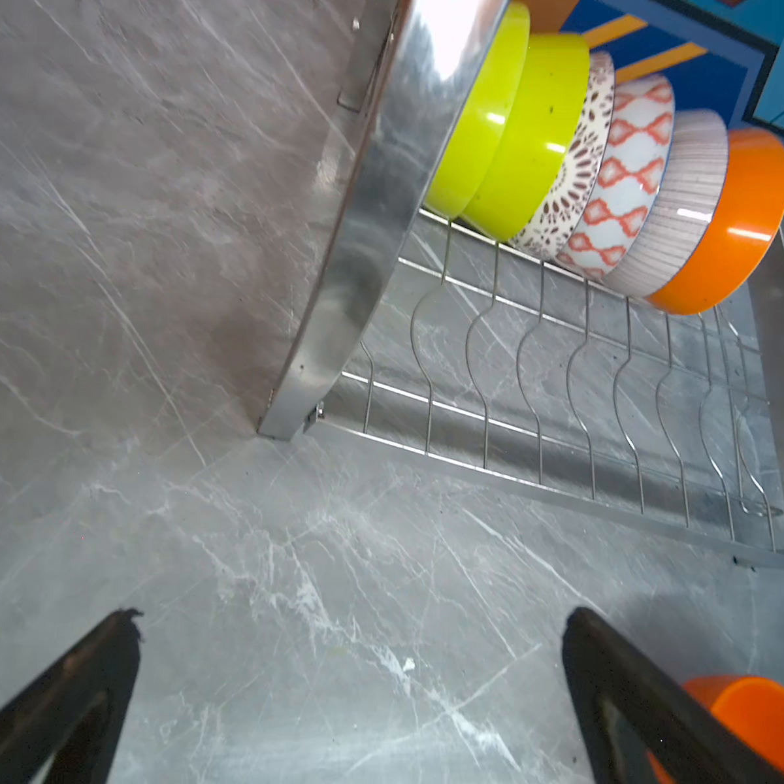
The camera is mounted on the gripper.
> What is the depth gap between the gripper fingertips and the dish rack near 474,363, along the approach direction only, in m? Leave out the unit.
0.23
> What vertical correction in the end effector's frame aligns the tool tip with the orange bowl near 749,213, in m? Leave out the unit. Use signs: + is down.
-0.06
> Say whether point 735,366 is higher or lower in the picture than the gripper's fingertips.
higher
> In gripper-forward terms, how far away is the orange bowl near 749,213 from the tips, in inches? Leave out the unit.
8
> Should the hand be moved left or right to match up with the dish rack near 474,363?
right
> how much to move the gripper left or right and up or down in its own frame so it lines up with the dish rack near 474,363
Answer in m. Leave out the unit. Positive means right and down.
0.09, 0.04
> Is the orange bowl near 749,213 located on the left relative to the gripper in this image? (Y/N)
N
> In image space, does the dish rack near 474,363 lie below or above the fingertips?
above
